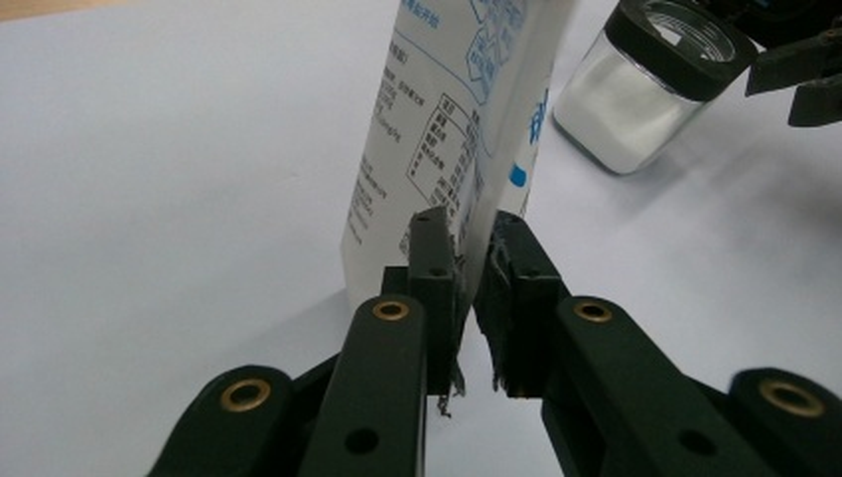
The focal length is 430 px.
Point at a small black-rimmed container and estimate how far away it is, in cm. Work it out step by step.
Pixel: (668, 54)
Endpoints: (602, 31), (689, 119)
Size in pixels = sqrt((689 - 602)^2 + (119 - 31)^2) = 124 px
Physical size: about 6.9 cm
Depth = focal length * physical size / size in pixels = 430 * 6.9 / 124 = 23.9 cm
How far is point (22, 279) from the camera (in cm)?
15.9
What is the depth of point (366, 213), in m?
0.152
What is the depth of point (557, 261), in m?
0.230
